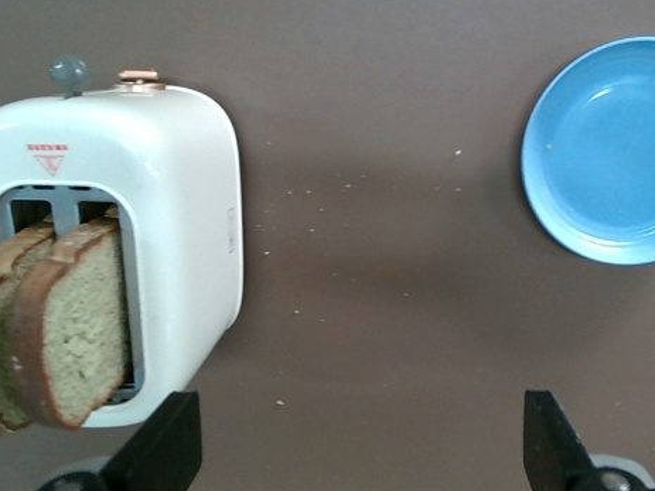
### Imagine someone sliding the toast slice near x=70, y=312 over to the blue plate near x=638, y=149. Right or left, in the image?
right

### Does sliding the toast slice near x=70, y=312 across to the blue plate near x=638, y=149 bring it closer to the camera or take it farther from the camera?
farther

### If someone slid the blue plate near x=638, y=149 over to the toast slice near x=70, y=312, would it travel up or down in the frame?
down

